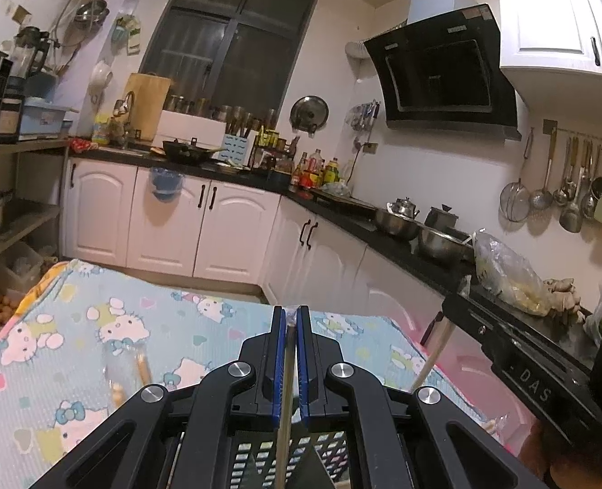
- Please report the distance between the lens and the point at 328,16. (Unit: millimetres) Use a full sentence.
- The point at 328,16 sits 1762 millimetres from the camera.
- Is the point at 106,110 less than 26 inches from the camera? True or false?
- false
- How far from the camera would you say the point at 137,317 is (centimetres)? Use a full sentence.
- The distance between the lens and the point at 137,317 is 38.1 centimetres.
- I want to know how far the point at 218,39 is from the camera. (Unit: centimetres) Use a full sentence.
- The point at 218,39 sits 166.5 centimetres from the camera.
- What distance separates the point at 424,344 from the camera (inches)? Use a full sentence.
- The point at 424,344 appears at a camera distance of 23.1 inches.
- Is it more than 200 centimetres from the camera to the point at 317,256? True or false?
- false
